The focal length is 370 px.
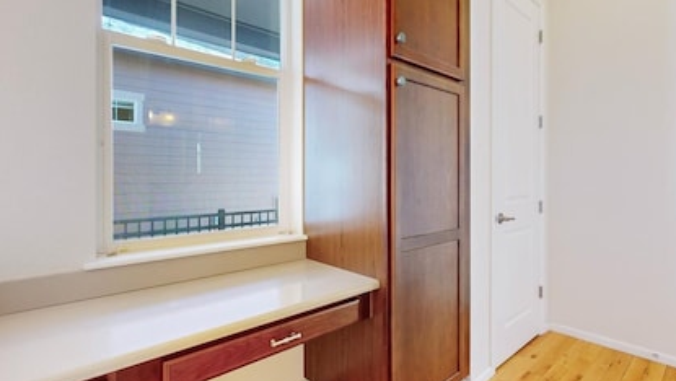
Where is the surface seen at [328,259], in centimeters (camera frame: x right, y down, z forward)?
(-4, 34, 184)

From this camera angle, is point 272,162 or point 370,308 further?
point 272,162

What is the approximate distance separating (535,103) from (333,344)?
2.07 meters

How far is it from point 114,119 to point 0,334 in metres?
0.77

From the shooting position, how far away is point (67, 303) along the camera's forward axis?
132 centimetres

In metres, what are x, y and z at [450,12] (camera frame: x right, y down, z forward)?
(0.57, -0.90, 1.79)

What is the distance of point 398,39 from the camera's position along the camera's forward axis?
1.53 meters

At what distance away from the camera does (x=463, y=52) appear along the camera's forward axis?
187 centimetres

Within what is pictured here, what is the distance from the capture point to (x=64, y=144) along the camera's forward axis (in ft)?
4.27

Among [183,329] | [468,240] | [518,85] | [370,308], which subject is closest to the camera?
[183,329]

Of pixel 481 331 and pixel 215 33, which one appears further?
pixel 481 331

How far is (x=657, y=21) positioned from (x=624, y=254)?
1.47 metres

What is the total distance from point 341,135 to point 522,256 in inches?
61.2

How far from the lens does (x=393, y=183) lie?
1532 millimetres

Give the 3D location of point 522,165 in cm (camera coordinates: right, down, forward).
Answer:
(123, -17, 238)

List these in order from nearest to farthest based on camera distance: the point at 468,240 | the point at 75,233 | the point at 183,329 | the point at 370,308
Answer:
the point at 183,329, the point at 75,233, the point at 370,308, the point at 468,240

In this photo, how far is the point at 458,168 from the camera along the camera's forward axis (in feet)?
6.10

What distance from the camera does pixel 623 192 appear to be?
230 centimetres

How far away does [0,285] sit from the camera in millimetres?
1225

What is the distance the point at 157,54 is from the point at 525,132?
218 centimetres

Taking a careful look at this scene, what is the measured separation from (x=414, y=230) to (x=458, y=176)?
431 millimetres

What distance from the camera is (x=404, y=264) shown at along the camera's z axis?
161cm

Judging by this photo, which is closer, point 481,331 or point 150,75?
point 150,75
